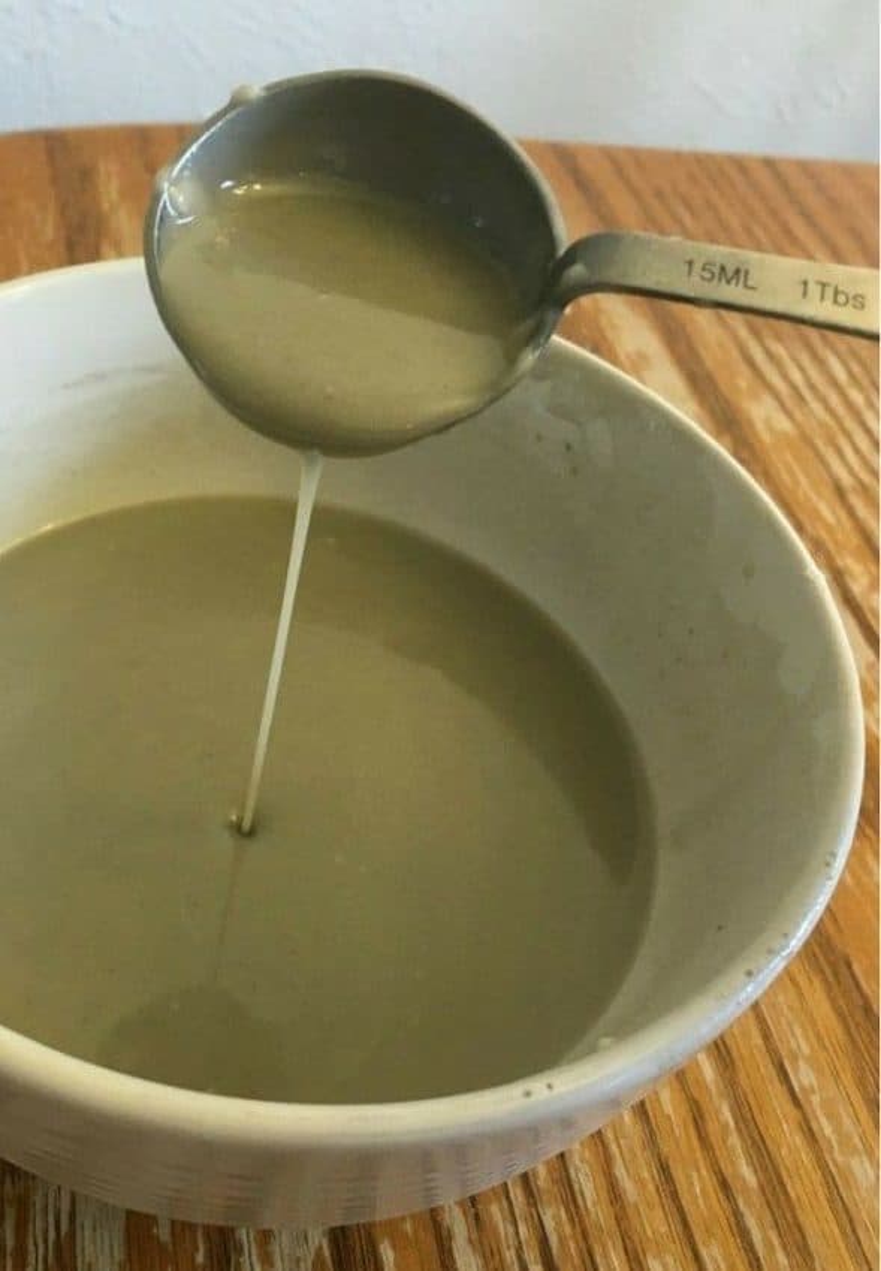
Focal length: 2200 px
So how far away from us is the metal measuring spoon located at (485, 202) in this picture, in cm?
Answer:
24.2
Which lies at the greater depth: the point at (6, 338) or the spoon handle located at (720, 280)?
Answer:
point at (6, 338)
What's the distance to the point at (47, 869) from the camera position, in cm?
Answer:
23.9
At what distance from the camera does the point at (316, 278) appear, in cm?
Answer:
23.5
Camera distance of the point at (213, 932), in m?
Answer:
0.235
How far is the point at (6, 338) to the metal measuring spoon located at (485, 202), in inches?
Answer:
2.2
